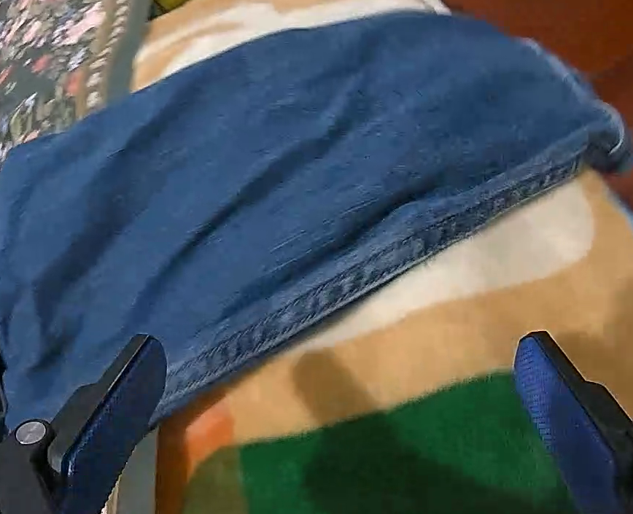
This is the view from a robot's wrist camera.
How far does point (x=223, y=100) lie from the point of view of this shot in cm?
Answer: 19.1
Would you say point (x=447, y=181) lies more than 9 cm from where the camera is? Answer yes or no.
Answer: yes
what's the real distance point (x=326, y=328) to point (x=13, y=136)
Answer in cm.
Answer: 37.9
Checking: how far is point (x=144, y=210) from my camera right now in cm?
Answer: 19.6
